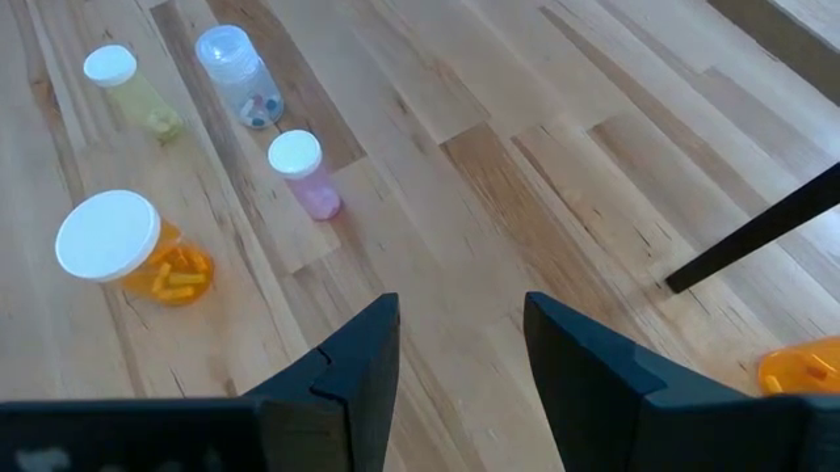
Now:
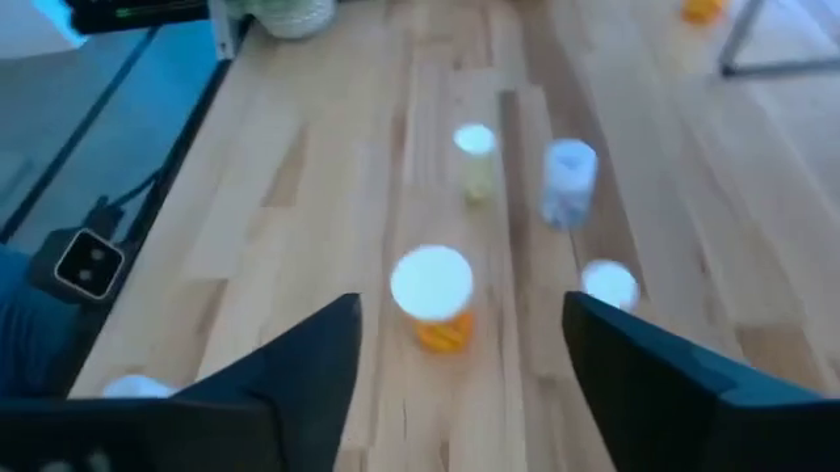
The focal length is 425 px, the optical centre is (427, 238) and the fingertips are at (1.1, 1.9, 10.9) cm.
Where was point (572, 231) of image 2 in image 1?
[278, 123]
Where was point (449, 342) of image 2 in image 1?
[192, 287]
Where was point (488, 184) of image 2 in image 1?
[172, 111]
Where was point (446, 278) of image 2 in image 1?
[122, 223]
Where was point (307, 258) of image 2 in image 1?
out of view
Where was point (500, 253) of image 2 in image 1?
[216, 179]
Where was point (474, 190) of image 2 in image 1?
[158, 124]
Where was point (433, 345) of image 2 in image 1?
[178, 298]
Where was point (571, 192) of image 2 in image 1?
[249, 80]
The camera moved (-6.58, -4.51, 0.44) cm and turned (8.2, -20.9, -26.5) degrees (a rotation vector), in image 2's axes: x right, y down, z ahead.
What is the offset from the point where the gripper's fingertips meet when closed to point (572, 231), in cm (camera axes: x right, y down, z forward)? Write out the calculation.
Same point in image 1: (278, 123)
Lens distortion: small
Corrected for the turn = (278, 123) rotated by (-8.2, 20.9, 26.5) degrees = (484, 172)
Disparity in x = 484 - 572 = -88 px
Pixels from centre = 484 - 427 = 57 px
Depth = (focal length * move right - pixels from centre * move ahead) / disparity = (425 * (-6.58) - 57 * 0.44) / (-88) = (-2796.5 - 25.08) / (-88) = -2821.58 / (-88) = 32.1 cm
Right of the camera = (x - centre x) * depth / focal length = (572 - 427) * 32.1 / 425 = 11.0 cm
Down from the camera = (y - centre y) * depth / focal length = (231 - 238) * 32.1 / 425 = -0.5 cm
Offset = (right, down, depth) - fingertips = (11.0, -0.5, 32.1) - (1.1, 1.9, 10.9) = (9.9, -2.4, 21.2) cm
Between the fingers? no
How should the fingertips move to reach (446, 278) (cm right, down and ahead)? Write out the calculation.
Same point in image 1: (122, 223)
Lens distortion: small
Corrected for the turn = (122, 223) rotated by (-8.2, 20.9, 26.5) degrees = (331, 199)
Disparity in x = 331 - 446 = -115 px
Pixels from centre = 331 - 427 = -96 px
Depth = (focal length * move right - pixels from centre * move ahead) / disparity = (425 * (-6.58) - (-96) * 0.44) / (-115) = (-2796.5 - (-42.24)) / (-115) = -2754.26 / (-115) = 24.0 cm
Right of the camera = (x - centre x) * depth / focal length = (446 - 427) * 24.0 / 425 = 1.1 cm
Down from the camera = (y - centre y) * depth / focal length = (278 - 238) * 24.0 / 425 = 2.3 cm
Offset = (right, down, depth) - fingertips = (1.1, 2.3, 24.0) - (1.1, 1.9, 10.9) = (0.0, 0.4, 13.1) cm
Between the fingers? no
